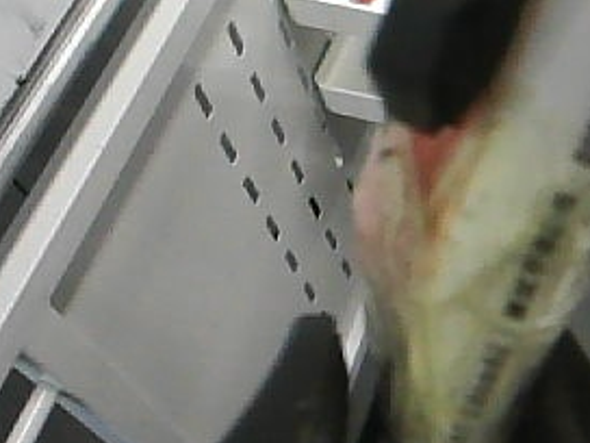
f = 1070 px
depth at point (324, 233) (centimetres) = 69.7
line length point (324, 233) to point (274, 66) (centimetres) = 14.7
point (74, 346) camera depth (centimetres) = 45.7
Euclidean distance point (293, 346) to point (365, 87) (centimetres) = 53.5
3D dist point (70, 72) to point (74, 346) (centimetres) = 11.5
